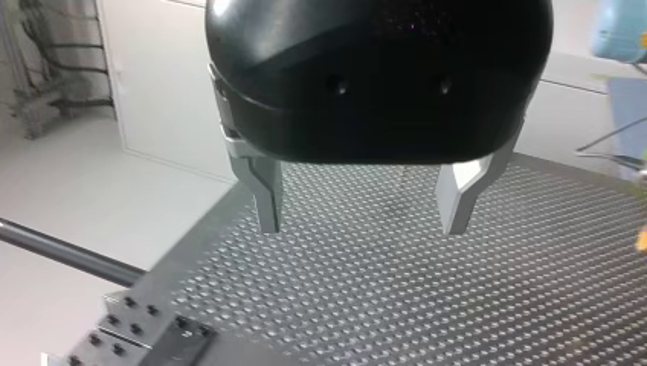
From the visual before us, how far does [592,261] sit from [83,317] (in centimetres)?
157.5

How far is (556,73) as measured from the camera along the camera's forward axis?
57.83 inches

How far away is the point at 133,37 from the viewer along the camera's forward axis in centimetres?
186.4

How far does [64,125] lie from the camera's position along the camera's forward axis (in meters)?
2.421

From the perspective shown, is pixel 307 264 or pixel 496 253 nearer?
pixel 307 264

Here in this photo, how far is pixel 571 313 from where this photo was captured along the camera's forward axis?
0.622 meters

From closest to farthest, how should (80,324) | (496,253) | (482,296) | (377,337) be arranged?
(377,337), (482,296), (496,253), (80,324)

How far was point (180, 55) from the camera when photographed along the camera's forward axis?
183.5 cm

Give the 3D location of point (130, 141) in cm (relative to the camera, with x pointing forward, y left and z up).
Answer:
(218.2, 93.0, 26.4)

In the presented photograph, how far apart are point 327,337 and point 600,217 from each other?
1.881 feet

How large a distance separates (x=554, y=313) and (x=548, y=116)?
1100 millimetres

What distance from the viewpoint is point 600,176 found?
0.951 meters

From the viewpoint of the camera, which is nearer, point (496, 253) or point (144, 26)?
point (496, 253)

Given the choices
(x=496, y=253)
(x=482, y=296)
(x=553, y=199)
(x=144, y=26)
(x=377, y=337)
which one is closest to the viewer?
(x=377, y=337)

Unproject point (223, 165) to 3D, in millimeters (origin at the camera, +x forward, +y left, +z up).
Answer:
(2064, 468, 142)

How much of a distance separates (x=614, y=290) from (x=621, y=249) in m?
0.116

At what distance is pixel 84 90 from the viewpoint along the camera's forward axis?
2.428 m

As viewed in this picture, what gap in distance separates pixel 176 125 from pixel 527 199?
62.99 inches

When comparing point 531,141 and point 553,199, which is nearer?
point 553,199

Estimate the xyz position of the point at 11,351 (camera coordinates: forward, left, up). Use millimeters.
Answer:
(1481, 1016, -494)

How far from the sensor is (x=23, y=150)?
2.210m

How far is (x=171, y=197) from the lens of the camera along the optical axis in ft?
6.673

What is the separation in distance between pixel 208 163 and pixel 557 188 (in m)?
1.555
